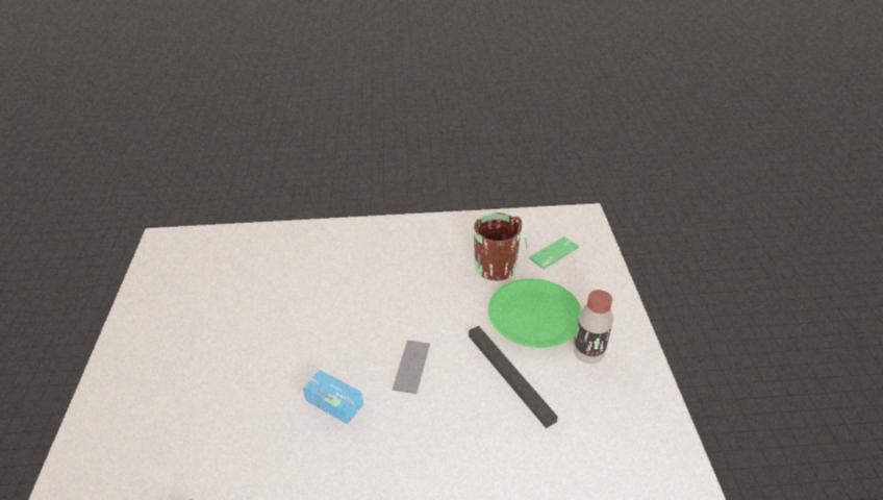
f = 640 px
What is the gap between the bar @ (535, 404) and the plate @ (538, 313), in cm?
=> 1.7
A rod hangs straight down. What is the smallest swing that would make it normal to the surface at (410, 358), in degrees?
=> 0
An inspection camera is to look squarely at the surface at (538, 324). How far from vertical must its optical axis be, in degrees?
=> 0
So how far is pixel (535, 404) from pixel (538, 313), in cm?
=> 16.6
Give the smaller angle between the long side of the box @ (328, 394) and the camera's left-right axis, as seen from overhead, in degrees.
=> 32
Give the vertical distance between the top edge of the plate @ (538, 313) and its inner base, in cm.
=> 0.7
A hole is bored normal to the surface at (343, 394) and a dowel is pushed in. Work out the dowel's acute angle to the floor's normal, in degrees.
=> 0
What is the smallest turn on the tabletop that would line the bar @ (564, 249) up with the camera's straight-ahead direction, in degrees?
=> 52
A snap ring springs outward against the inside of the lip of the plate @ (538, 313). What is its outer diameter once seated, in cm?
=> 12.6
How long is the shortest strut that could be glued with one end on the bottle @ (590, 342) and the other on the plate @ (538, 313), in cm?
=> 0.5
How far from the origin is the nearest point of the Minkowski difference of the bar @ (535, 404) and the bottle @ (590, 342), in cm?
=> 8.6
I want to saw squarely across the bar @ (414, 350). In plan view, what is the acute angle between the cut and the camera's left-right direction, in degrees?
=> 12
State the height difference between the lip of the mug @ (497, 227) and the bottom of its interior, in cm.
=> 7.7
